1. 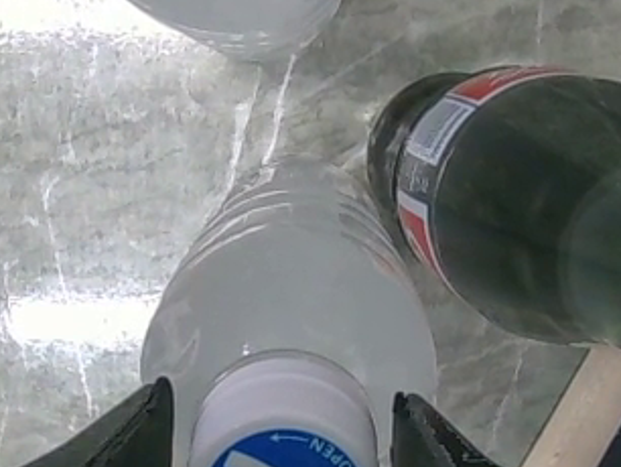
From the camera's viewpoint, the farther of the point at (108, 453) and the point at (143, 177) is the point at (143, 177).
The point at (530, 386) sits 33 cm from the camera.
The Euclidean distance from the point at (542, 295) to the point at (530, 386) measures 22 cm.
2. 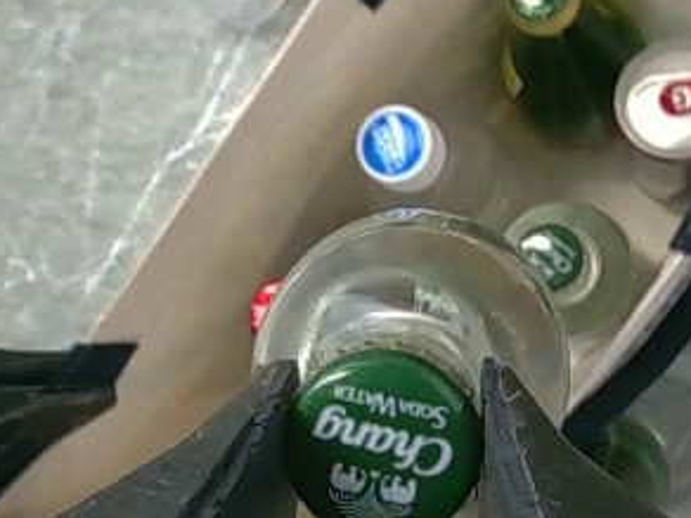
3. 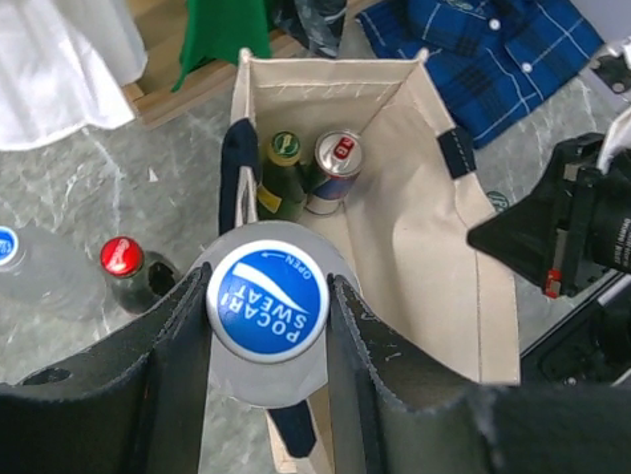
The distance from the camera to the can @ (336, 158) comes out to 51 cm.
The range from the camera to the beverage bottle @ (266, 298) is 12 cm.
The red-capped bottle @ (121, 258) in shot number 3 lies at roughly 34 cm from the camera.
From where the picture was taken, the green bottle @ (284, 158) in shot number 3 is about 44 cm away.
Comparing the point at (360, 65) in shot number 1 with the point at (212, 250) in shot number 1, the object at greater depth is the point at (360, 65) in shot number 1.
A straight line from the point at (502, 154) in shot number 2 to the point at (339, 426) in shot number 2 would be 30 cm long.
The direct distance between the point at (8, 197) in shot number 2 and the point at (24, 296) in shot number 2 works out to 7 cm.
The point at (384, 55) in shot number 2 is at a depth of 37 cm.
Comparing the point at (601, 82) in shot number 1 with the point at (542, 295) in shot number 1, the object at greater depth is the point at (601, 82) in shot number 1.
